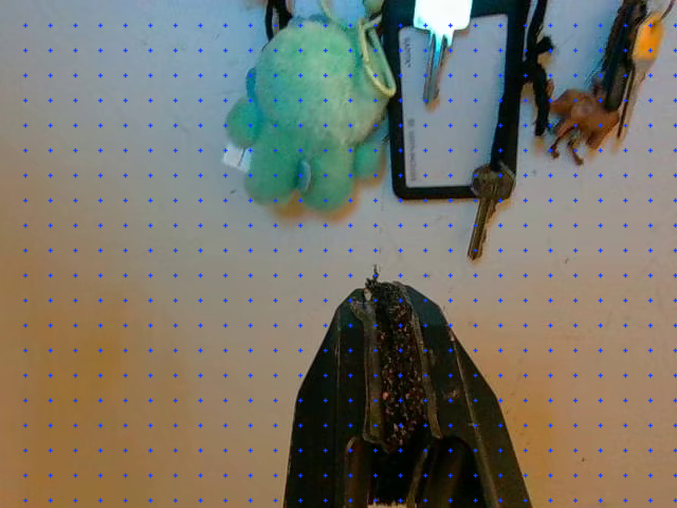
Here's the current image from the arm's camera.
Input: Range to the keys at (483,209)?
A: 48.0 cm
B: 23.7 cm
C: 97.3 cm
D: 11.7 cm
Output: B
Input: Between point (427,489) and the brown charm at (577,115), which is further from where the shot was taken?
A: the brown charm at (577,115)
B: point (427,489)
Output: A
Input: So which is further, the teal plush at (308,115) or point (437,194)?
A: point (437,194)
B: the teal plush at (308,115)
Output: A
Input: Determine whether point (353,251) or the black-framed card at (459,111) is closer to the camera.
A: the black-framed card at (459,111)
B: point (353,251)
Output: A
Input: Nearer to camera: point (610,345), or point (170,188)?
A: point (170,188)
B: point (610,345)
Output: B
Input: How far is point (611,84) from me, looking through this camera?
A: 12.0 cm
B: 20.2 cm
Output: B
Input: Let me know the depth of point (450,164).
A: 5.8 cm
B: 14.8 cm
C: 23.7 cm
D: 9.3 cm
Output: C
